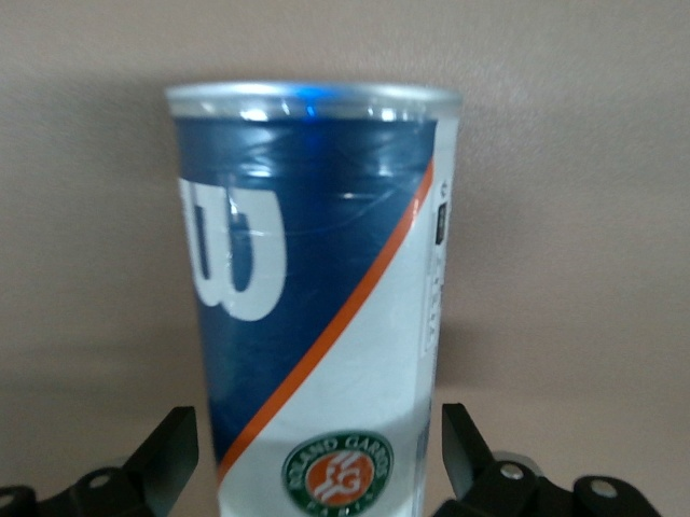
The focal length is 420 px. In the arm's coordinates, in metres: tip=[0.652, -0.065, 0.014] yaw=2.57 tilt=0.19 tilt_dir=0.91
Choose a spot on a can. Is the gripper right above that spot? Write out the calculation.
Can: at (323, 323)
Going straight down, the gripper lands at: (323, 381)
Error right in the image: about 0.007 m
Error up in the image: about 0.060 m
Image right, in the arm's axes = (cos(yaw), sin(yaw)) = (cos(2.57), sin(2.57)) = (-0.841, 0.541)
Image up, in the arm's axes = (-sin(yaw), cos(yaw)) = (-0.541, -0.841)
Move = error right * image right + error up * image up = 0.007 * (-0.841, 0.541) + 0.060 * (-0.541, -0.841) = (-0.038, -0.047) m
Target = tip + move = (0.652, -0.065) + (-0.038, -0.047) = (0.614, -0.112) m
Distance to move = sqrt((-0.038)^2 + (-0.047)^2) = 0.060 m
Lined up (within 0.02 m)? 0.060 >= 0.02, so no
